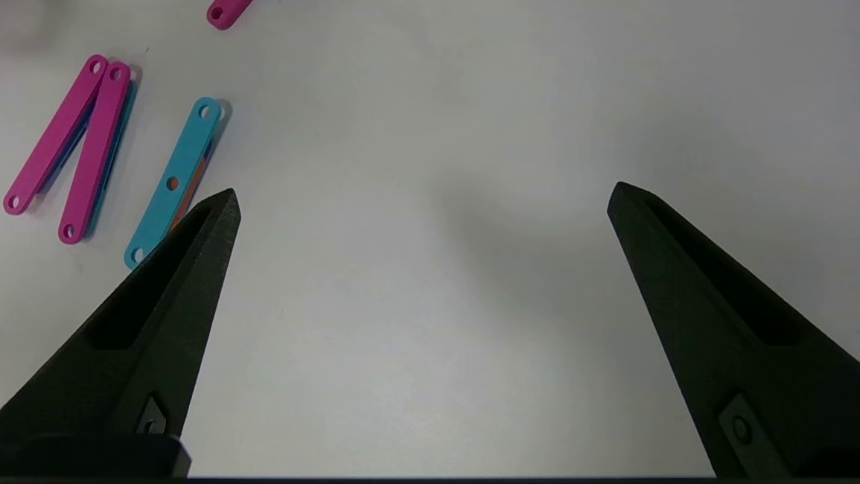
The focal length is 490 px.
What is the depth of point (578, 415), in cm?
23.3
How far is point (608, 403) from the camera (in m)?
0.231
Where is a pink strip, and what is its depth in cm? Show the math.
Location: (41, 162)
Endpoints: (10, 213), (104, 57)
Span in pixels = √((104 − 10)² + (213 − 57)²) = 182 px
True span ≈ 12.9 cm
Depth = focal length × true span ÷ span in pixels = 490 × 12.9 ÷ 182 = 34.7 cm
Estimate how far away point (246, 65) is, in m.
0.319
